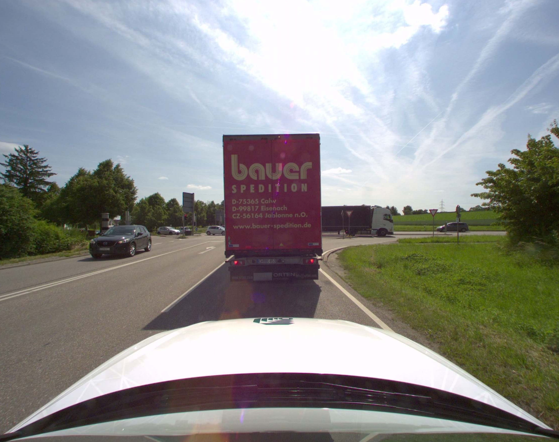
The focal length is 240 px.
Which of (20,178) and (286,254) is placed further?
(20,178)

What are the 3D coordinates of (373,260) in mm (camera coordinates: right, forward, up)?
(4757, 12575, -1990)

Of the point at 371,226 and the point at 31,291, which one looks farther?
the point at 371,226

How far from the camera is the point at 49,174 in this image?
48.8m

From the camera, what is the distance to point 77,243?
58.1 feet

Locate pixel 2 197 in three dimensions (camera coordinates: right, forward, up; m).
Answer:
(-16.58, 13.81, 1.38)

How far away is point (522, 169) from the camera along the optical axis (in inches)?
429

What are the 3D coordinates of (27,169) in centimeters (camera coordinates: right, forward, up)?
(-5052, 4658, 1007)

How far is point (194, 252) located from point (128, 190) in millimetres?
22742

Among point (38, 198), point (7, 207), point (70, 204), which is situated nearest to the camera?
point (7, 207)

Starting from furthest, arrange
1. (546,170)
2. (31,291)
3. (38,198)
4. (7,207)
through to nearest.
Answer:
(38,198) > (7,207) > (546,170) > (31,291)

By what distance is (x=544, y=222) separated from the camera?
1041 cm

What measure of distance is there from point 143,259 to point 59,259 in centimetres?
392

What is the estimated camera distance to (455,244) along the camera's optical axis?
17958 millimetres

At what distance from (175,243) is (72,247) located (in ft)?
23.3

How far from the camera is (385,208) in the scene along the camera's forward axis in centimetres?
3181

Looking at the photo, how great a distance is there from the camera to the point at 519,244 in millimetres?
10711

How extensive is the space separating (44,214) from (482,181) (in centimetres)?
5119

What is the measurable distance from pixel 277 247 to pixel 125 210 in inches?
1207

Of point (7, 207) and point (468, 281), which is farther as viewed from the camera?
point (7, 207)

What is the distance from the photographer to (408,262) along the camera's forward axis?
10565 millimetres

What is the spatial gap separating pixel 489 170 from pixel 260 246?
1191cm

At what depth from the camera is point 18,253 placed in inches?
554
